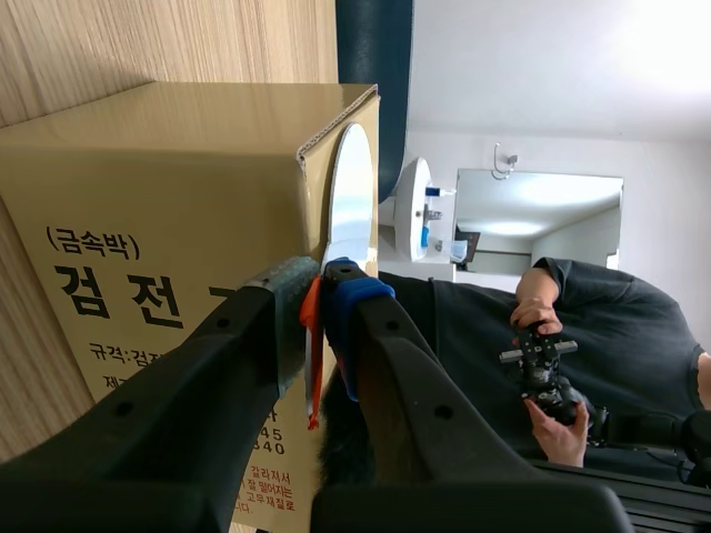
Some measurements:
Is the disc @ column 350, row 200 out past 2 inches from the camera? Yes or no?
Yes.

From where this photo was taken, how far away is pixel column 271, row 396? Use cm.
About 9.6 centimeters.

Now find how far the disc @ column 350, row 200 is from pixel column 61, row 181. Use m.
About 0.083 meters.

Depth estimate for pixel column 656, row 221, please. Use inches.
About 91.6 inches.

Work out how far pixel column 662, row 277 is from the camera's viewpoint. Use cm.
About 230.9 centimeters.

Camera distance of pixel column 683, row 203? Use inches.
About 90.5 inches.

